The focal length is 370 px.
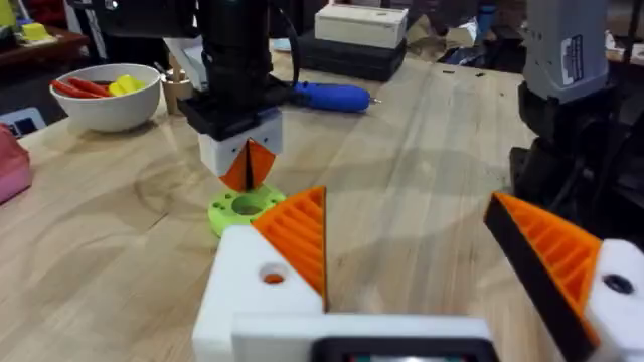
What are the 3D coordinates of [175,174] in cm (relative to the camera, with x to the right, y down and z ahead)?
(-19.2, -1.4, 49.0)

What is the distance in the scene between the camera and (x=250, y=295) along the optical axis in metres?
0.122

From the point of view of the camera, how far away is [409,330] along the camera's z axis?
10.1cm

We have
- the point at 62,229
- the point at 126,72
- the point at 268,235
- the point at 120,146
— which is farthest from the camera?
the point at 126,72

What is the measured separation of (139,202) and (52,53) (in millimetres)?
1226

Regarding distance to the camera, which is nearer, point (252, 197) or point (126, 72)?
point (252, 197)

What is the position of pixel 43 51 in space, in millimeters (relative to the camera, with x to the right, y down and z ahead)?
(-958, -463, 1274)

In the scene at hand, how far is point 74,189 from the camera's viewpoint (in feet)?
1.501

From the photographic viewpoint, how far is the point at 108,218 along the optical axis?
1.365 ft

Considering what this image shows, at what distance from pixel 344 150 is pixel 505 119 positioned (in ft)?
1.054

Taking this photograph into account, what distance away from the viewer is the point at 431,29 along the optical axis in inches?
59.44

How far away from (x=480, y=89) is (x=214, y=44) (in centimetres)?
63.3

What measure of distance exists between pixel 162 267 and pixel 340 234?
0.609ft

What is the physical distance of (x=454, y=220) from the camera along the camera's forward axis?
430 mm

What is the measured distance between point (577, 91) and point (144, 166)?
0.519 metres

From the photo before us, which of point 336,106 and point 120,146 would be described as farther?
point 336,106

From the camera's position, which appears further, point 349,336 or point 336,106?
point 336,106

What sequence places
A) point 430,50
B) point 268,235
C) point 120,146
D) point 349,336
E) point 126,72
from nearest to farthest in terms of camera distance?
point 349,336 < point 268,235 < point 120,146 < point 126,72 < point 430,50

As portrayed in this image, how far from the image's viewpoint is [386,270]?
0.366 metres

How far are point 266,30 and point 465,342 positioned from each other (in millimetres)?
279

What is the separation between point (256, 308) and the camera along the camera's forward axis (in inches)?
4.64

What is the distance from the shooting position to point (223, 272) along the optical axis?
0.429 feet

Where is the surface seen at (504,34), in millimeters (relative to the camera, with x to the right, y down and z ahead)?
(801, -648, 1581)
